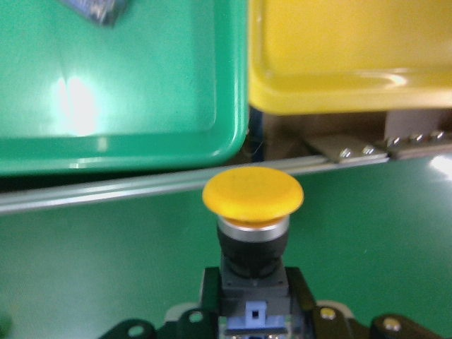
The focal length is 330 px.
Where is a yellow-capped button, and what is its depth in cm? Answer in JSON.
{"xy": [250, 195], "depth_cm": 12.4}
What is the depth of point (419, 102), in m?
0.232
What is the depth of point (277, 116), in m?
0.254
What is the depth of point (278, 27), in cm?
23.2
